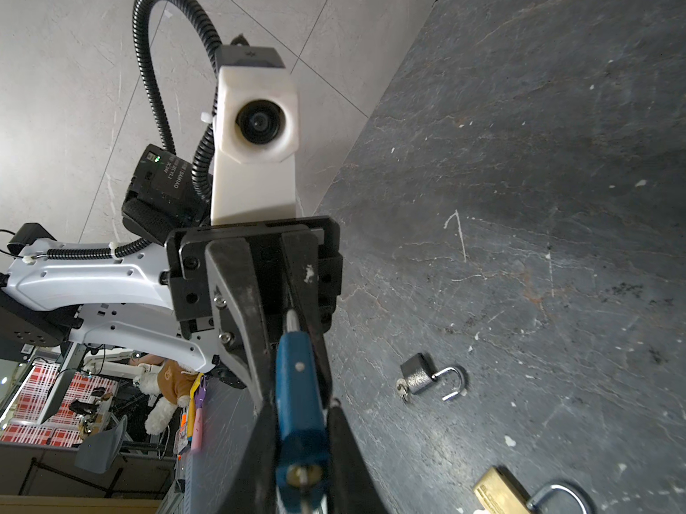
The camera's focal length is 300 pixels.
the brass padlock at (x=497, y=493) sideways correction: 6.1 inches right
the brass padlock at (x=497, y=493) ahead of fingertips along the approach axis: 2.5 inches
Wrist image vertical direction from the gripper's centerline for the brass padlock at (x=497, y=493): Down
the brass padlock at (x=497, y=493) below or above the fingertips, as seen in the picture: Below
